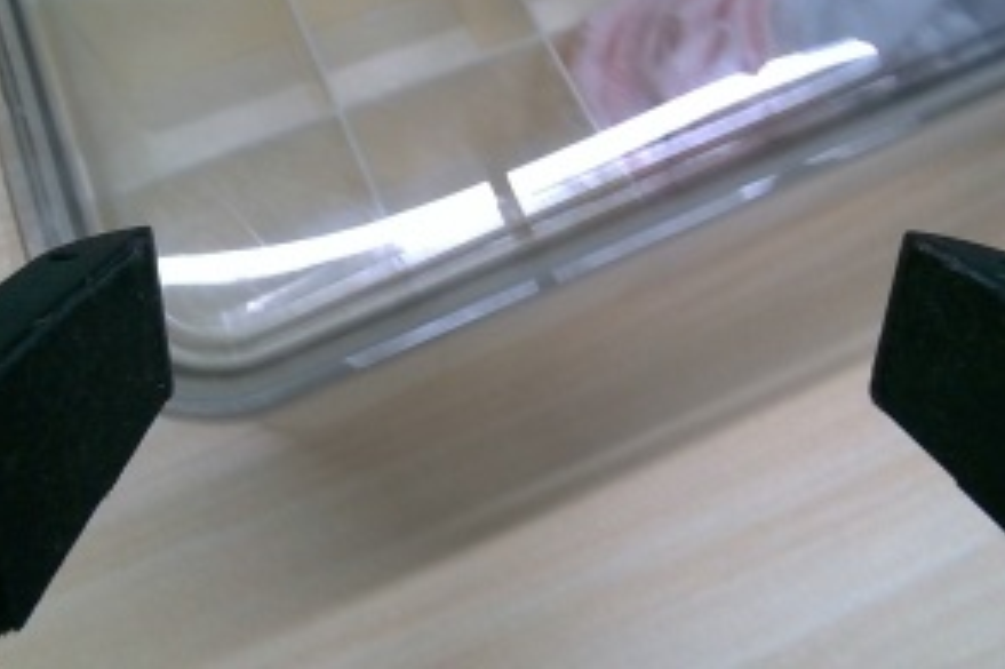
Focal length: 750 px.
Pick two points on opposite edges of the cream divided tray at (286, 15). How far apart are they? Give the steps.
True span ~ 17.7 cm
Edges: (5, 130), (869, 130)
Span in pixels = 869 - 5 = 864 px
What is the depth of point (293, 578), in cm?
19.4
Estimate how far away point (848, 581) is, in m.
0.196
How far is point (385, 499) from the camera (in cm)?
20.2
